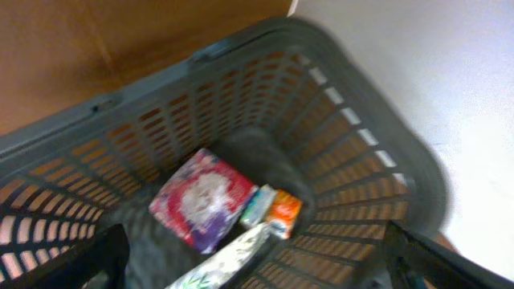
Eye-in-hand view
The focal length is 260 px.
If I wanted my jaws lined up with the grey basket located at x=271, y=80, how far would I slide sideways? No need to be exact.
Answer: Right by 2 cm.
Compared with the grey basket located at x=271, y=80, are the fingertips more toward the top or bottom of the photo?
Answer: Bottom.
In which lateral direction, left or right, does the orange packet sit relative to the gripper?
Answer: Right.
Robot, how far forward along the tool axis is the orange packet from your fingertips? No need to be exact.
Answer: About 30 cm.
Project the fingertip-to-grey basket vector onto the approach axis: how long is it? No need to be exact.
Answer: About 33 cm.
